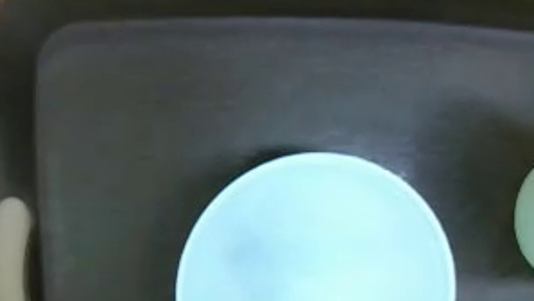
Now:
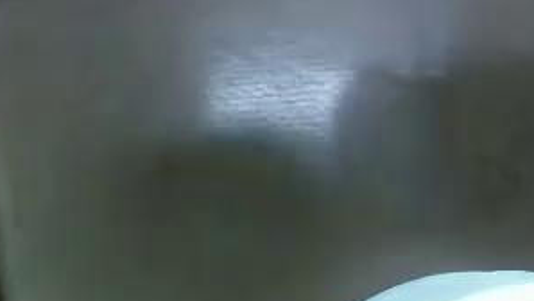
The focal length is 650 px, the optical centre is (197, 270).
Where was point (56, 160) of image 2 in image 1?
[108, 192]
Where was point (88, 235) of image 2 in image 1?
[130, 266]
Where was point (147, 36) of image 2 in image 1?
[199, 88]
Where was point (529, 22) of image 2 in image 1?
out of view
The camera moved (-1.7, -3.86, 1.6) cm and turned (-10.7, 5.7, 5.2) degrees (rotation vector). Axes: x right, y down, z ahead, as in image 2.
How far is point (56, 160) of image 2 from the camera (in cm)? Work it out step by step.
Same point in image 1: (108, 192)
Lens distortion: small
Corrected for the turn = (108, 192) rotated by (10.7, -5.7, -5.2) degrees = (23, 74)
Parallax in y = 74 - 160 = -86 px
Pixels from centre = 74 - 270 = -196 px
Depth = (focal length * move down - pixels from centre * move ahead) / parallax = (650 * (-3.86) - (-196) * 1.6) / (-86) = (-2509 - (-313.6)) / (-86) = -2195.4 / (-86) = 25.5 cm
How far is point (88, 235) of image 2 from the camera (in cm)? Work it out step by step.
Same point in image 1: (130, 266)
Lens distortion: small
Corrected for the turn = (130, 266) rotated by (10.7, -5.7, -5.2) degrees = (56, 151)
Parallax in y = 151 - 235 = -84 px
Pixels from centre = 151 - 270 = -119 px
Depth = (focal length * move down - pixels from centre * move ahead) / parallax = (650 * (-3.86) - (-119) * 1.6) / (-84) = (-2509 - (-190.4)) / (-84) = -2318.6 / (-84) = 27.6 cm
